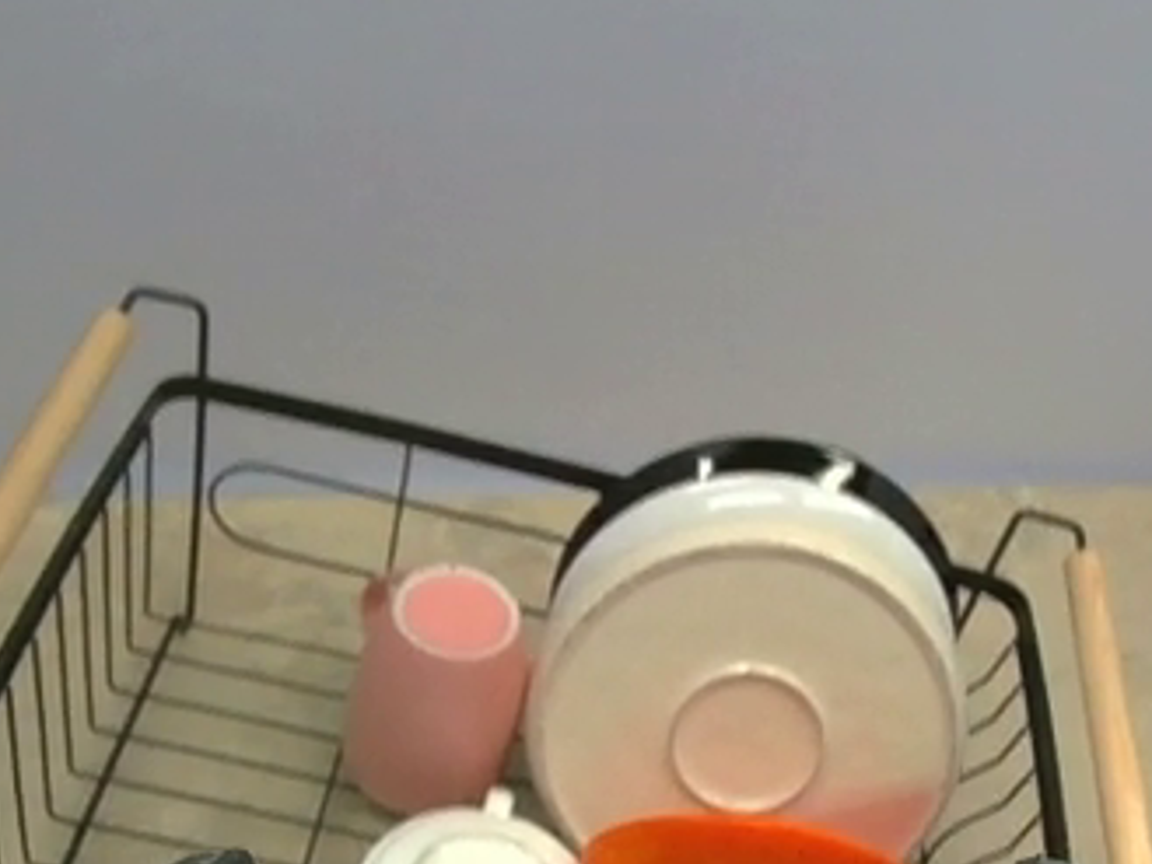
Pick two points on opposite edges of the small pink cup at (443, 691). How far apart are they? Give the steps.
Real size ≈ 7.6 cm
Endpoints: (355, 679), (521, 703)
Apparent size = sqrt((521 - 355)^2 + (703 - 679)^2) = 168 px
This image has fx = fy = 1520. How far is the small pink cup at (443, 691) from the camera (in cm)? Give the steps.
Distance = focal length * real size / apparent size = 1520 * 7.6 / 168 = 68.8 cm
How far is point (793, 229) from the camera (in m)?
0.874
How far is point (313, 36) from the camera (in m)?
0.713
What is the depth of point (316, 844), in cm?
71.2
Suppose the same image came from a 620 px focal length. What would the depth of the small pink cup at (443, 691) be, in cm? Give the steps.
Distance = focal length * real size / apparent size = 620 * 7.6 / 168 = 28.0 cm
